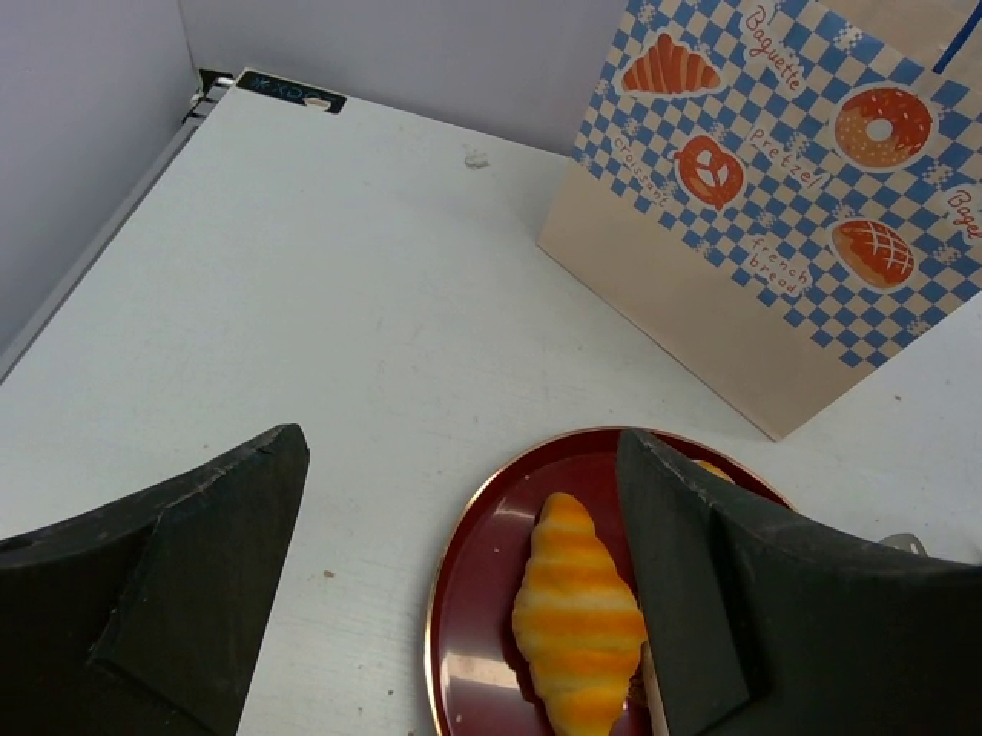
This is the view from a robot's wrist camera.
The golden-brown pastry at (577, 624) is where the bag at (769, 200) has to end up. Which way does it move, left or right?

Left.

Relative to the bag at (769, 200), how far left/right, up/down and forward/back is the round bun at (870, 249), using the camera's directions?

Right: 5.1 centimetres; down: 3.8 centimetres; back: 2.6 centimetres.

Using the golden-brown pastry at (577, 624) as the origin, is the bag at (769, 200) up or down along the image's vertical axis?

Up.

